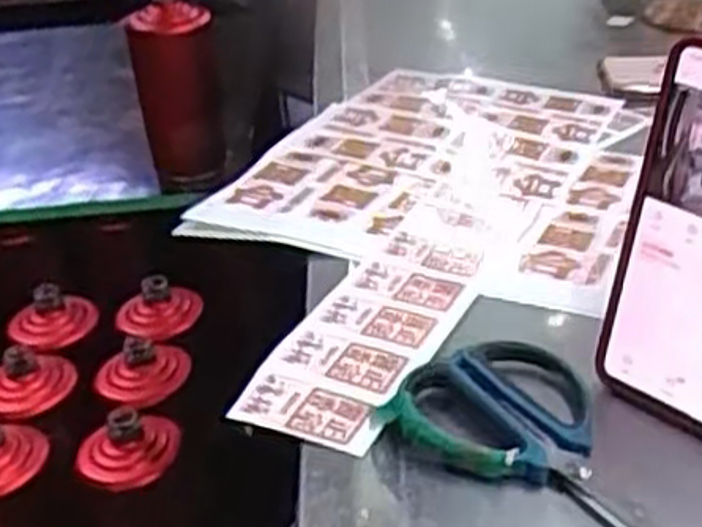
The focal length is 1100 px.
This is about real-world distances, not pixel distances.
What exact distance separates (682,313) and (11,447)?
1.837 feet

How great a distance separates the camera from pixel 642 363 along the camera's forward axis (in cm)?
50.7

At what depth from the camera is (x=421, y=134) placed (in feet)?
2.599

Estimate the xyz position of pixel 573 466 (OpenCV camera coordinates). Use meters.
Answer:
(0.095, 0.086, 0.463)

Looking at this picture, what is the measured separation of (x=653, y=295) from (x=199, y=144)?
69.7cm

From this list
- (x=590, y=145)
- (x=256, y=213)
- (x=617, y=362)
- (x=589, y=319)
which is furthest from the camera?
(x=590, y=145)

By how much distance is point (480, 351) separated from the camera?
21.09 inches

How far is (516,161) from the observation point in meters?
0.744

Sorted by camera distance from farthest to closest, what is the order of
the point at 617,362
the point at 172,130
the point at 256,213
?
the point at 172,130 → the point at 256,213 → the point at 617,362

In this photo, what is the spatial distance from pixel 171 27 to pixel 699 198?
0.719 meters

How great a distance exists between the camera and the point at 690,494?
469mm

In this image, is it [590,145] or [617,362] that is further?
[590,145]

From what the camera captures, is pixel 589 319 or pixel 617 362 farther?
pixel 589 319

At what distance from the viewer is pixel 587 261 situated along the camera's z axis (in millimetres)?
631

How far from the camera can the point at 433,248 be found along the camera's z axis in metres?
0.649

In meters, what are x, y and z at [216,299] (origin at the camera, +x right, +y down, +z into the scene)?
(-0.137, 0.036, 1.133)

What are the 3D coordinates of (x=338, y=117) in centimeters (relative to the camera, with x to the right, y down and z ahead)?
(-0.9, -10.8, 81.1)

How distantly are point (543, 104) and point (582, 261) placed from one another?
25.1 centimetres

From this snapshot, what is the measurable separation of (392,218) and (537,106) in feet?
0.776

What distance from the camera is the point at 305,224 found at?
2.165ft

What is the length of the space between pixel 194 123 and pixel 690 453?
0.702 metres

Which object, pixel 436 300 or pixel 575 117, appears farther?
pixel 575 117

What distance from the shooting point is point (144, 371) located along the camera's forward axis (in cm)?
92.1
